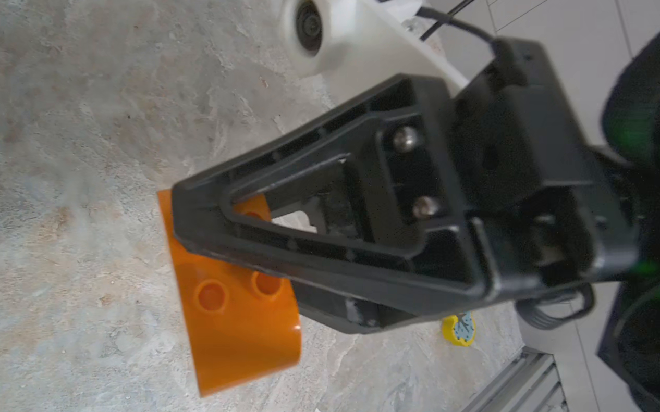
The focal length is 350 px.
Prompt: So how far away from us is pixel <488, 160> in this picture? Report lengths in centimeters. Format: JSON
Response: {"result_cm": 11.3}

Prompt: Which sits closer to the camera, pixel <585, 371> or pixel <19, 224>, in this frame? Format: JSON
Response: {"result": "pixel <19, 224>"}

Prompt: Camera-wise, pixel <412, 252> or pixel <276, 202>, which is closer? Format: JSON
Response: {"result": "pixel <412, 252>"}

